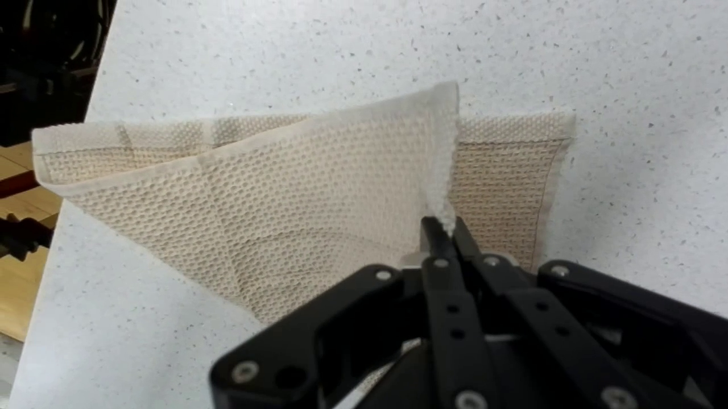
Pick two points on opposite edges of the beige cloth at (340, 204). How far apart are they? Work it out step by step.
True size ≈ 28.9 cm
Opposite edges: (115, 229), (554, 181)
Size in pixels = √((554 − 115)² + (229 − 181)²) = 442 px
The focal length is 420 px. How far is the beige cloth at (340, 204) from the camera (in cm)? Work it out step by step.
Distance = focal length × true size ÷ size in pixels = 420 × 28.9 ÷ 442 = 27.5 cm
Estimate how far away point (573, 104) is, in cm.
24.7
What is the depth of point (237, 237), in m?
0.29
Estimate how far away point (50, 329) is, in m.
0.35
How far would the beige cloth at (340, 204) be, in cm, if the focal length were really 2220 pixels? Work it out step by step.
Distance = focal length × true size ÷ size in pixels = 2220 × 28.9 ÷ 442 = 145.2 cm
